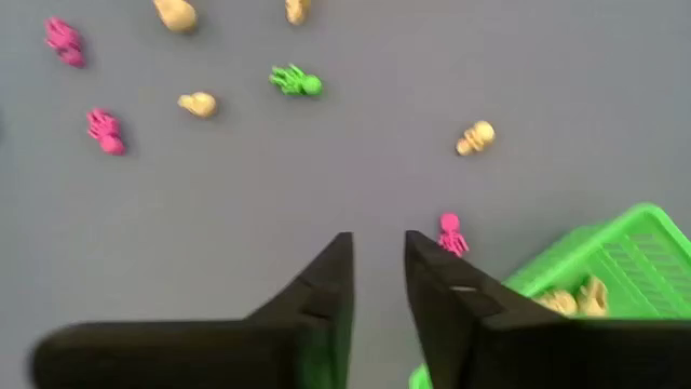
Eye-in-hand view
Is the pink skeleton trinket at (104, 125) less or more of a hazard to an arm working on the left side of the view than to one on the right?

more

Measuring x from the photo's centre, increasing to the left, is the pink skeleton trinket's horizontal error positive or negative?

positive

